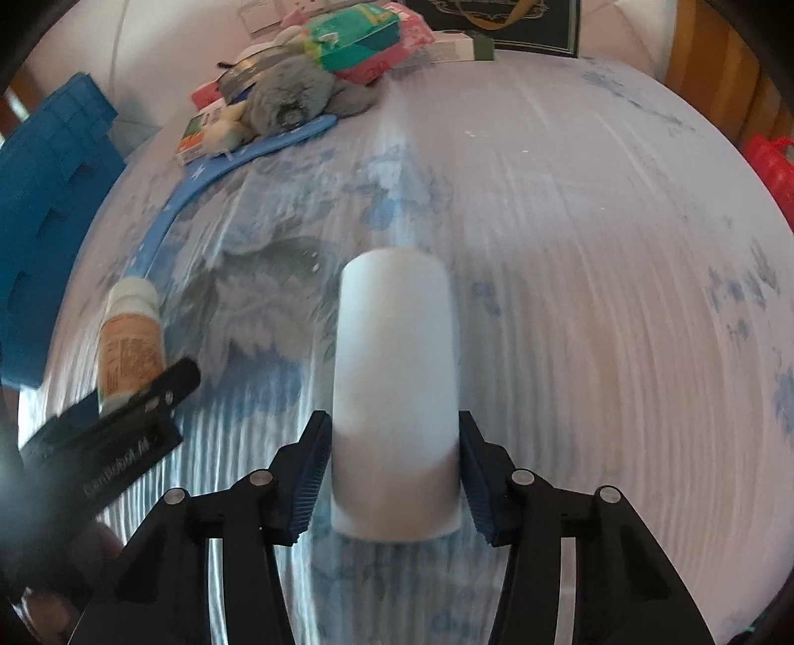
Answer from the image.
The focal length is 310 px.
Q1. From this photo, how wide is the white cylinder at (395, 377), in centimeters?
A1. around 4.5 centimeters

